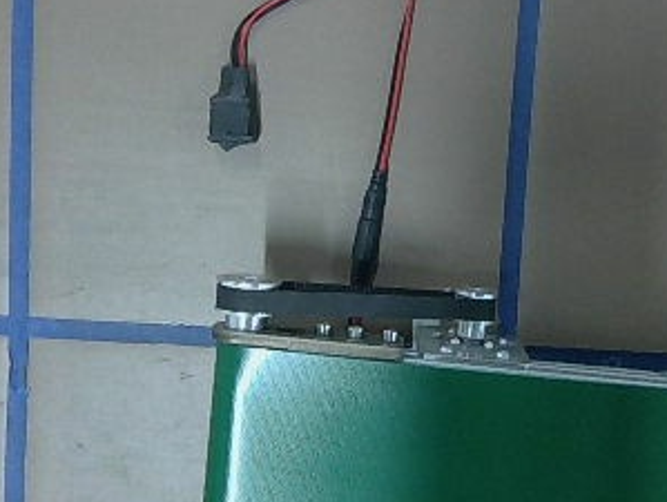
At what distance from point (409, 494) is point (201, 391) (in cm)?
13.0

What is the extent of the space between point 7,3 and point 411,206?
0.708 feet

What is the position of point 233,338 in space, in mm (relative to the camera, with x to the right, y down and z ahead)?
(-42, 37, 441)

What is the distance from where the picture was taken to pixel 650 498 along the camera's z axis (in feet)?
1.430

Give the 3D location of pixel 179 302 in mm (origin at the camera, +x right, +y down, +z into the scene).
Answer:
(-75, 25, 517)

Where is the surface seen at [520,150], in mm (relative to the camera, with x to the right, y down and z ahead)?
(91, -49, 498)

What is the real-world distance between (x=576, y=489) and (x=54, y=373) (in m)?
0.260

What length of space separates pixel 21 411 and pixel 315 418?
17.2 centimetres

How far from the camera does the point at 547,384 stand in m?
0.434

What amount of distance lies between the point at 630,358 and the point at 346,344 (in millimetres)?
158

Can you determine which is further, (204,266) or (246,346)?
(204,266)

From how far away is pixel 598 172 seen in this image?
49.7 centimetres

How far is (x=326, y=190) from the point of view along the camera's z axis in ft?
1.660

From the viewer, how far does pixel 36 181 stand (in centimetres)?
51.5

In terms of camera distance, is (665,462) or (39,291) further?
(39,291)

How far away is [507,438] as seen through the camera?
437 mm

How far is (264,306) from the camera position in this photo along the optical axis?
44.5 centimetres

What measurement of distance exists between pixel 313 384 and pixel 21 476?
0.183 meters

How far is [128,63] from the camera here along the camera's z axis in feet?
1.657

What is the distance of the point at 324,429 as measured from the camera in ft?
1.445
